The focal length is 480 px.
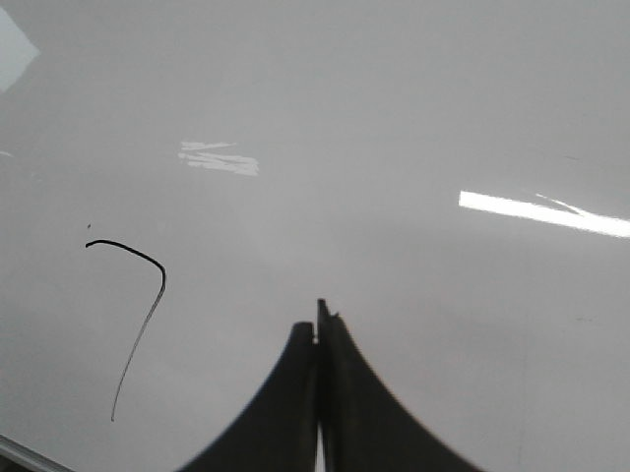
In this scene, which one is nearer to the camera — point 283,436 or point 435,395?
point 283,436

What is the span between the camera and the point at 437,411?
335 mm

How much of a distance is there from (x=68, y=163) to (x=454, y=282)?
0.36 meters

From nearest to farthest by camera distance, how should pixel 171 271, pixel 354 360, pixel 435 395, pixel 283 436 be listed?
pixel 283 436 → pixel 354 360 → pixel 435 395 → pixel 171 271

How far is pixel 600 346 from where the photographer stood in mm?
300

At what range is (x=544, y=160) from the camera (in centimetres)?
31.2

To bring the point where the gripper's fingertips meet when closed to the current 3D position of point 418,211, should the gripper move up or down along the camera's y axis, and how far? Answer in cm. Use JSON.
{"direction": "up", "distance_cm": 4.1}

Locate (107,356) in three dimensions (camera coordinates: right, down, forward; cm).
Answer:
(-18.4, 11.9, 44.1)

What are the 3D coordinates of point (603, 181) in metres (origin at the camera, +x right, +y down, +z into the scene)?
(0.179, -0.027, 0.300)

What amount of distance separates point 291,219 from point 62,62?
27.6 cm

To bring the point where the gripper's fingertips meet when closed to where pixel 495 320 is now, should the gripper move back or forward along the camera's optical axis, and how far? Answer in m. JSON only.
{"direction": "forward", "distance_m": 0.205}

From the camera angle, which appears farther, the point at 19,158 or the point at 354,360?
the point at 19,158

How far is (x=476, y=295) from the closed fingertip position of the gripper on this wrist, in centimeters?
23.6

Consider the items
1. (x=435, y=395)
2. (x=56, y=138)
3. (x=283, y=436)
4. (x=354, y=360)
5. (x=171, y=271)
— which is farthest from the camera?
(x=56, y=138)

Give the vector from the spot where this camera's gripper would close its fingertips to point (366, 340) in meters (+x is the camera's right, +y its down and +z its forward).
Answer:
(0.037, 0.053, 0.237)

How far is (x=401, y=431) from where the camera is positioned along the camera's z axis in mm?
70

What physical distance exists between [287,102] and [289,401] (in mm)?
326

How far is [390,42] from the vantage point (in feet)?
1.15

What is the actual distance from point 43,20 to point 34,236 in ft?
0.68

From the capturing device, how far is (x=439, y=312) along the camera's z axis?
1.097 feet

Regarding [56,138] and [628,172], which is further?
[56,138]

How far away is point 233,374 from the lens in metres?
0.40

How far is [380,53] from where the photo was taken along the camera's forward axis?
35.4cm

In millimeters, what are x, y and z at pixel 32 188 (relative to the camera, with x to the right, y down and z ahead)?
(-269, -35, 472)

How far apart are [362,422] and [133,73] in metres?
0.43

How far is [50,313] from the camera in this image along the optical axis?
466mm

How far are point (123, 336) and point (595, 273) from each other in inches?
14.76
